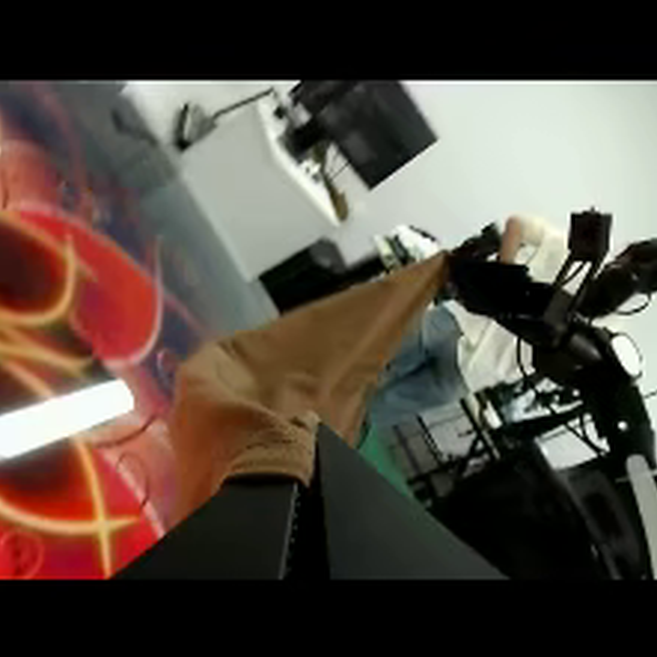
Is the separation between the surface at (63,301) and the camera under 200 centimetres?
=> yes
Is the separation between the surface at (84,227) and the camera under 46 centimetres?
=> no
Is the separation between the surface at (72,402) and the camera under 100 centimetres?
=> yes
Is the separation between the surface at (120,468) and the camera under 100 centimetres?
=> yes
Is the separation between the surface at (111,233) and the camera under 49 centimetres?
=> no
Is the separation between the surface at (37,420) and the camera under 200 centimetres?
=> yes
